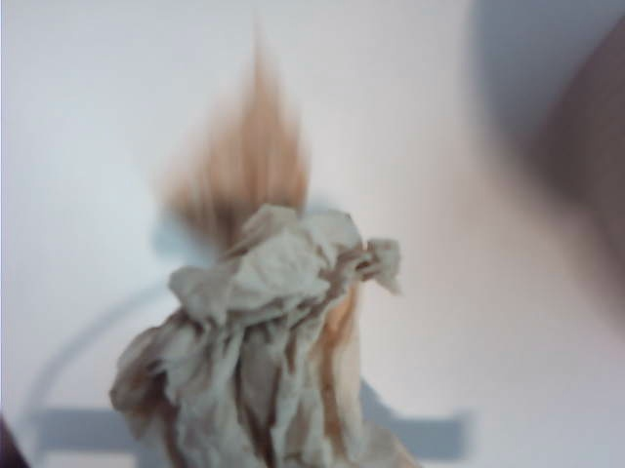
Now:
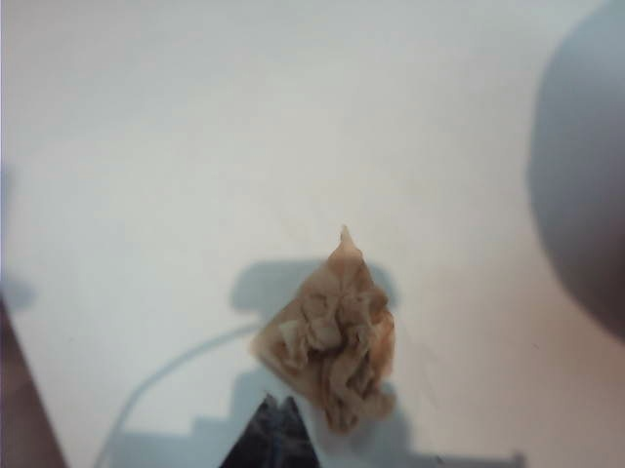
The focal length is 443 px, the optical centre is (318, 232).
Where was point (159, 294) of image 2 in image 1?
[55, 164]
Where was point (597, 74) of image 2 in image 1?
out of view
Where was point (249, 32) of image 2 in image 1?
out of view
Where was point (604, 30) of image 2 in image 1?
out of view
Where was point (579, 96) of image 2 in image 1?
out of view
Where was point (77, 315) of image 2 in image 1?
out of view
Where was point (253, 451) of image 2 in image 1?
on the gripper
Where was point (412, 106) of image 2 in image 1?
out of view
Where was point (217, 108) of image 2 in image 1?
out of view
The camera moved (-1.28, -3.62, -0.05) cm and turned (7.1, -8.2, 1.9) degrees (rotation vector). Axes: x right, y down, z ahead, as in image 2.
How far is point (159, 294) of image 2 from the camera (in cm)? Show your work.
Match in image 1: (55, 164)
Lens distortion: small
Without the rotation = (55, 164) rotated by (-7.1, 8.2, -1.9) degrees = (136, 229)
Parallax in y = 229 - 294 = -65 px
Pixels from centre = 229 - 232 = -3 px
Depth = (focal length * move down - pixels from centre * move ahead) / parallax = (443 * (-3.62) - (-3) * (-0.05)) / (-65) = (-1603.66 - 0.15) / (-65) = -1603.81 / (-65) = 24.7 cm
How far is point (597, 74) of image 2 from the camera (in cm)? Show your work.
Match in image 1: out of view, so can't triangulate
Depth by eye: about 28.4 cm
